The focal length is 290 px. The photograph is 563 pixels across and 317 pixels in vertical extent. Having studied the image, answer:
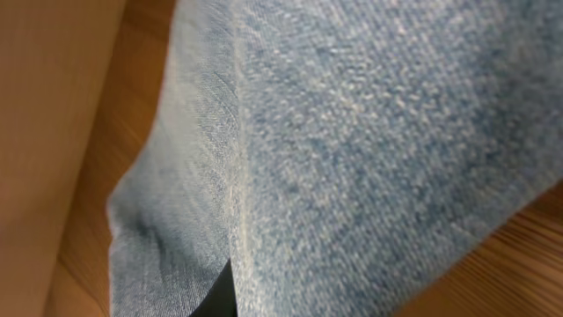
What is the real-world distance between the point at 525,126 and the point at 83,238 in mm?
408

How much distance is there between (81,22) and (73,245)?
0.846 feet

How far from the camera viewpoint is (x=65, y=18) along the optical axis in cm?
25.2

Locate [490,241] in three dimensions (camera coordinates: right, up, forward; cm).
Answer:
(7.9, -3.2, 10.8)

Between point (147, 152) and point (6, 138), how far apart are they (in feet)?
0.468

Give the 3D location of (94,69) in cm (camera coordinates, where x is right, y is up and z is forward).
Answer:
(-19.3, 9.1, 28.7)

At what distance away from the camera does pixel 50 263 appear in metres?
0.370

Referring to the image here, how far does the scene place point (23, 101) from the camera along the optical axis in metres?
0.260

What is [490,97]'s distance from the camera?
0.334ft

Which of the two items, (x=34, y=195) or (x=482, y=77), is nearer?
(x=482, y=77)

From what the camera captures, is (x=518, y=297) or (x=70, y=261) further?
(x=70, y=261)

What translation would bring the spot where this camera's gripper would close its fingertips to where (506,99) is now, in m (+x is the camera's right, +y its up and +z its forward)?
(0.080, 0.055, 0.005)

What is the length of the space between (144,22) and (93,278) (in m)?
0.276

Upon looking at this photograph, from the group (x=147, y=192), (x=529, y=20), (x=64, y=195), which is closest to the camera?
(x=529, y=20)

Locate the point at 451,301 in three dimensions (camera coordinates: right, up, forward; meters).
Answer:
(0.069, -0.059, 0.116)

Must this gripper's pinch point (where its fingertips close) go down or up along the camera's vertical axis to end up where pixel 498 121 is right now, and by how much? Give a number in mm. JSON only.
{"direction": "up", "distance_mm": 47}

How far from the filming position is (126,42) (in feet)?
0.887

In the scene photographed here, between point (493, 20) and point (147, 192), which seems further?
point (147, 192)

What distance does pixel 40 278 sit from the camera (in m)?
0.369

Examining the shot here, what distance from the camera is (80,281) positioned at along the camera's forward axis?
336 millimetres

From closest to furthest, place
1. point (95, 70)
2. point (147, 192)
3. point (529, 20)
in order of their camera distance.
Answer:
1. point (529, 20)
2. point (147, 192)
3. point (95, 70)

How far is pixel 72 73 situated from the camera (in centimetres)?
27.7

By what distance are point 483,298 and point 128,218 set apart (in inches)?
10.78

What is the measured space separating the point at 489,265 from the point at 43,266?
47.5 cm

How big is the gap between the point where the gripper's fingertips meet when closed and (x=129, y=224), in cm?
22.5

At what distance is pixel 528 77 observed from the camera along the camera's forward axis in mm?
98

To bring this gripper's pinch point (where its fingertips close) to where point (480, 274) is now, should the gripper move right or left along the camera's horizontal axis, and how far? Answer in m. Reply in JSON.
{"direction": "right", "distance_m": 0.077}
